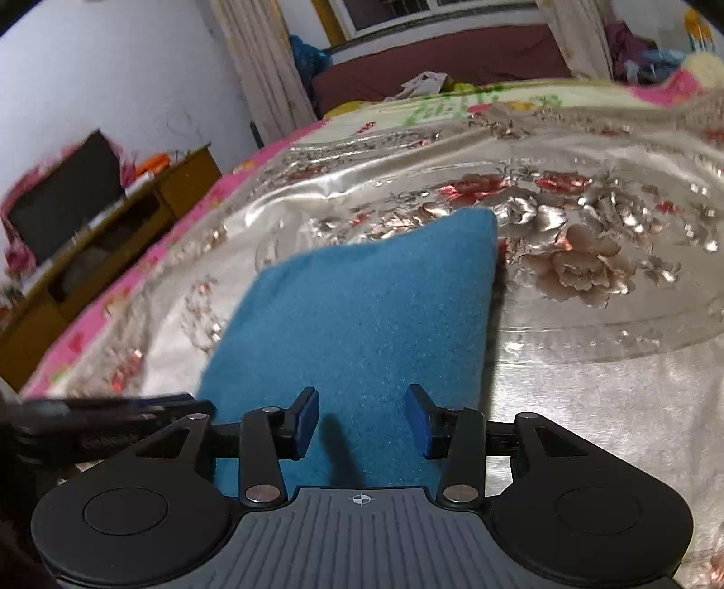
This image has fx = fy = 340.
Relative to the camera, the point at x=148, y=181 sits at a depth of forty-five inches.
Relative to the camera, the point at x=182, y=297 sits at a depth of nineteen inches.
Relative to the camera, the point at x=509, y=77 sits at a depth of fifty-two inches.
